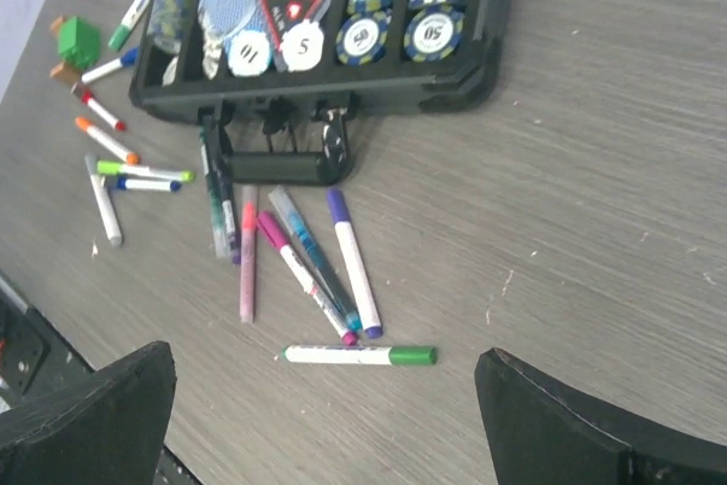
1. Tell me the along-axis distance from the gripper's tips to the purple-capped pen at (270, 229).
1. 73.2 cm
2. 50.3 cm
3. 23.8 cm
4. 34.6 cm
3
2. Should the TCP slide left or right to align with the purple-capped pen at (270, 229)?
1. right
2. left
2
